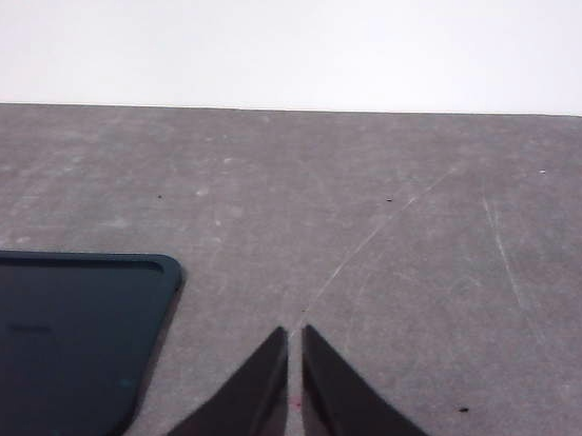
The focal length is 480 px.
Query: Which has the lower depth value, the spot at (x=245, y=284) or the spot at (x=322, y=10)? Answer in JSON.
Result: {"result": "spot at (x=245, y=284)"}
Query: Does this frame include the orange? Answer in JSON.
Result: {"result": false}
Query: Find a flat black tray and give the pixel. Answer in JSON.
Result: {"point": [46, 343]}
